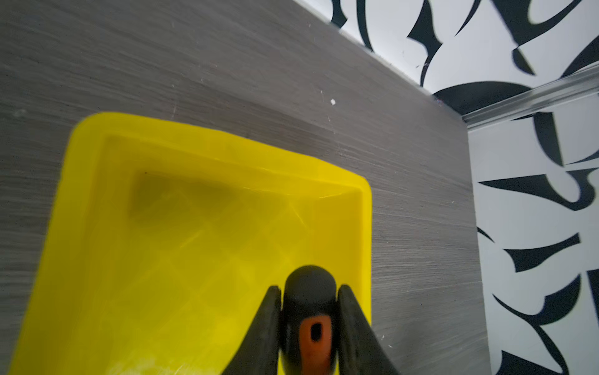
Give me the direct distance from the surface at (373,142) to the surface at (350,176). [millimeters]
I get 184 millimeters.

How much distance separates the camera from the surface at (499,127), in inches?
Its depth is about 19 inches.

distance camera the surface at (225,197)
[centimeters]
19 centimeters from the camera.

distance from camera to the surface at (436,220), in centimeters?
40 centimeters.

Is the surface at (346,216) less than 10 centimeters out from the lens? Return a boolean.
False

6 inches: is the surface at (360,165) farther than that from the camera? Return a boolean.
True

